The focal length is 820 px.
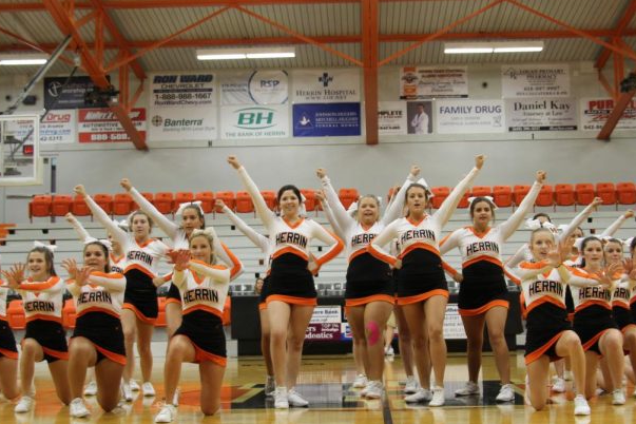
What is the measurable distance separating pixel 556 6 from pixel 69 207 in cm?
1306

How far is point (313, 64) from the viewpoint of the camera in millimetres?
22467

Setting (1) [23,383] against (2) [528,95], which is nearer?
(1) [23,383]

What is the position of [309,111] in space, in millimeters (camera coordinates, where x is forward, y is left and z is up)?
(22557, 228, 2770)

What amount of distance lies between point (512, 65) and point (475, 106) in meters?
1.54

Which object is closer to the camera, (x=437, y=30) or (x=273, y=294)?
(x=273, y=294)

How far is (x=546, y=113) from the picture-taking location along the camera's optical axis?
22273 mm

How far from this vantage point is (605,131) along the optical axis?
21711mm

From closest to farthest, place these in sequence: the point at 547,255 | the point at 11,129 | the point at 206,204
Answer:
the point at 547,255
the point at 11,129
the point at 206,204

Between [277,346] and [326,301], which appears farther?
[326,301]

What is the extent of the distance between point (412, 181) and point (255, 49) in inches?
560

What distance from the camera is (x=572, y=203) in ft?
66.7

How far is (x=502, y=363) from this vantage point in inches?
275

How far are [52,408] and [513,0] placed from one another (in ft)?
50.2

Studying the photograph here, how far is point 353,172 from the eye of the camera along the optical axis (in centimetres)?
2228

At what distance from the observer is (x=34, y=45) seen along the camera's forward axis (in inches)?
797

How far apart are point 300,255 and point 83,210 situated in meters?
15.2

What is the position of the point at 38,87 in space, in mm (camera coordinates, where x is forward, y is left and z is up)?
(22858, 7655, 3433)

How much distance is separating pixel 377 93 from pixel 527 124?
4609mm

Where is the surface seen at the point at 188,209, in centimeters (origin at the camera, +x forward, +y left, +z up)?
(749, 117, 2)

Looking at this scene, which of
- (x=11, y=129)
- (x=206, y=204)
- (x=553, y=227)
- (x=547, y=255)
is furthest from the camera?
(x=206, y=204)

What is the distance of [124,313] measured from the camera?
764 cm

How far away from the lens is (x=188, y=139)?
897 inches
